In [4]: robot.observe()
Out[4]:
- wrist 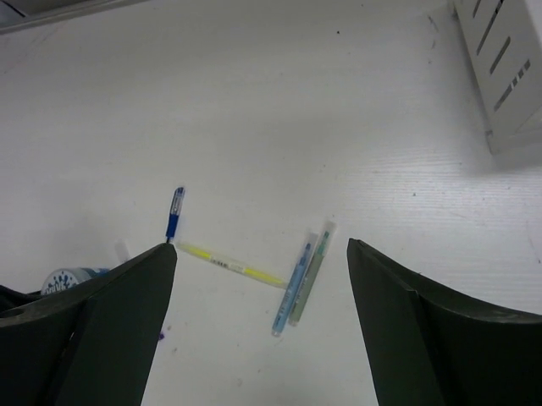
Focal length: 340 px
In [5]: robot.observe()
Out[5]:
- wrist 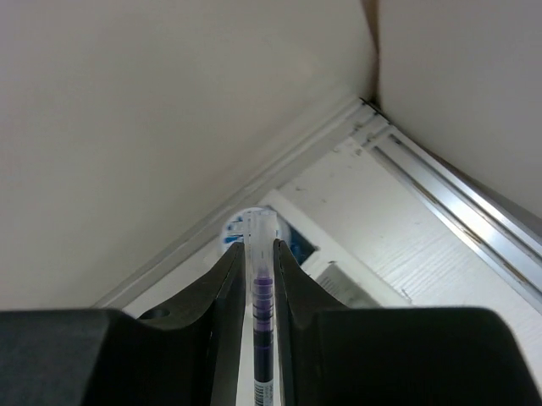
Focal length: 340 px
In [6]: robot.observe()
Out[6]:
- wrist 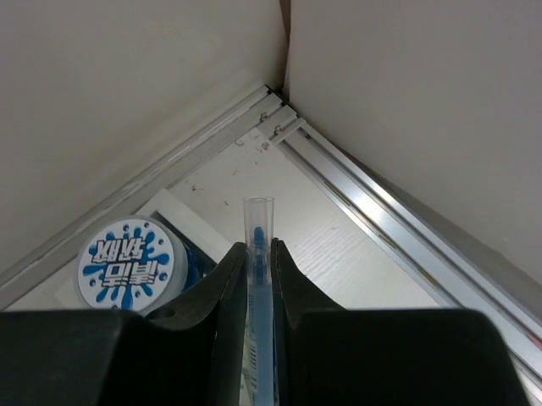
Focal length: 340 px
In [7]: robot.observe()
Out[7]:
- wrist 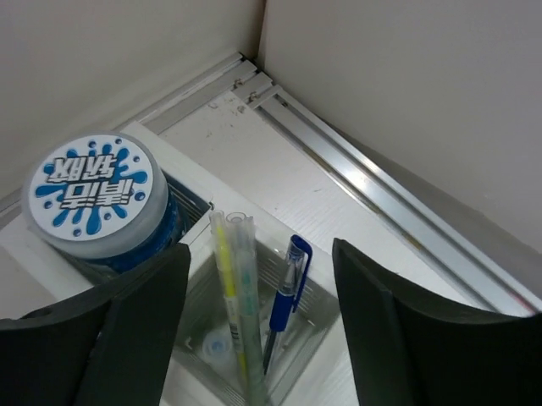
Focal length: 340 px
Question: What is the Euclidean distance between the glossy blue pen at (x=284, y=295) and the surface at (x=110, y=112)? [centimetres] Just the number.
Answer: 31.3

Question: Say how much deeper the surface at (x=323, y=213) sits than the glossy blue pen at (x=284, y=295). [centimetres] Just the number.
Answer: 17.1

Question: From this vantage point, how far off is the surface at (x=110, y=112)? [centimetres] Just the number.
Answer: 37.1

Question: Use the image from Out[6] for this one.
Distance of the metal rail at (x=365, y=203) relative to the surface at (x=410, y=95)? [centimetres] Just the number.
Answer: 13.2

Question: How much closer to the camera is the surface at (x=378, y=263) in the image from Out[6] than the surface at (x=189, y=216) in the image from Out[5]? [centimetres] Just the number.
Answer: 17.2

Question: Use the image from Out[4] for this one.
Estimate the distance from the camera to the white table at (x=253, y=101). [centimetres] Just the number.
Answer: 43.2

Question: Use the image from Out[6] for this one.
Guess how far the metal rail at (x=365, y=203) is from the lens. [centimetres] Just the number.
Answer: 39.6

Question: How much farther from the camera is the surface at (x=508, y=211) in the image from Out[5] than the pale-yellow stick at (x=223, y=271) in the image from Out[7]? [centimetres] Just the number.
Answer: 21.8

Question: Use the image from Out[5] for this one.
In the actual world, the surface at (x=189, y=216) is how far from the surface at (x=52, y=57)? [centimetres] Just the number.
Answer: 29.8

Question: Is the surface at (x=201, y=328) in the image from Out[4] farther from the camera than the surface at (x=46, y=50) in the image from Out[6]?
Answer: Yep.

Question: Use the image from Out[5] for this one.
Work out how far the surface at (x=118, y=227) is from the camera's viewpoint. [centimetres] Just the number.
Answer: 45.5

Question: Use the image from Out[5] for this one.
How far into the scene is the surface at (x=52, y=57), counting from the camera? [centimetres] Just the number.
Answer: 26.5

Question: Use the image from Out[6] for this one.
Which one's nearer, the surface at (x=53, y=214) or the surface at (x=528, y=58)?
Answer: surface at (x=528, y=58)

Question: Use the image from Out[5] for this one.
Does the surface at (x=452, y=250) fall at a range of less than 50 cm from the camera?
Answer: Yep.

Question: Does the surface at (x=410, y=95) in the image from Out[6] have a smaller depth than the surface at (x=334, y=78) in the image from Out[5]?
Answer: Yep.

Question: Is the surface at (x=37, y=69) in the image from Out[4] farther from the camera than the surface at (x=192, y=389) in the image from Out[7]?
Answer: Yep.

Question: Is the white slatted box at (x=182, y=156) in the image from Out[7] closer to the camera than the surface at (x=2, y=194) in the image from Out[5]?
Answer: Yep.

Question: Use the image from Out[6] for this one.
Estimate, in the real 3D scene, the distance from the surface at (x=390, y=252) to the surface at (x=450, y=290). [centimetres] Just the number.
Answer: 7.0

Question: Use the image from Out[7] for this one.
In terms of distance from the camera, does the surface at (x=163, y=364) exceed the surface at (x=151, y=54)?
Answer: Nope.

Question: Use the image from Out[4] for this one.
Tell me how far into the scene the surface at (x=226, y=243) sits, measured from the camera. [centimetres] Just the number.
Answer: 40.6

